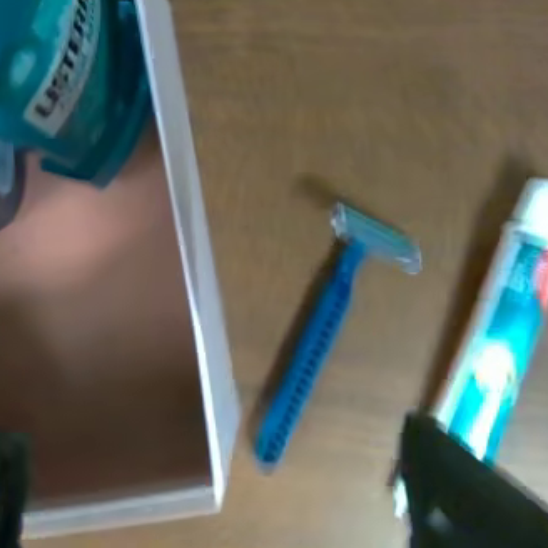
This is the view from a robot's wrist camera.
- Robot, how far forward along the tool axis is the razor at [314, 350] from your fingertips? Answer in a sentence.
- The approach-axis offset between the TCP and the razor at [314, 350] is 12.3 centimetres.
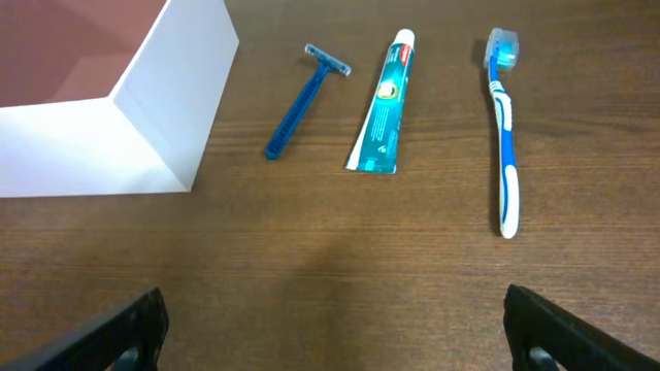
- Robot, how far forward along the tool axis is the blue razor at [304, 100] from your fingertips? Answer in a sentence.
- The approach-axis offset between the TCP and the blue razor at [304, 100] is 21.2 centimetres.
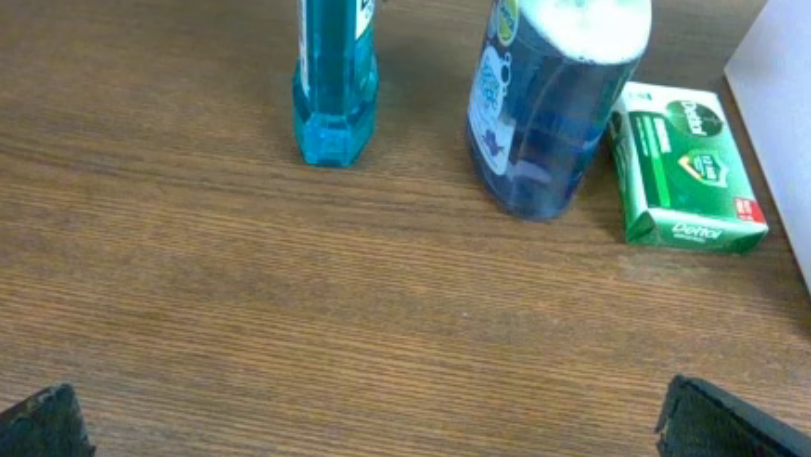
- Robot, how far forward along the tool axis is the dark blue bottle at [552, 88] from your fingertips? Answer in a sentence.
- The approach-axis offset between the TCP and the dark blue bottle at [552, 88] is 15.2 centimetres.
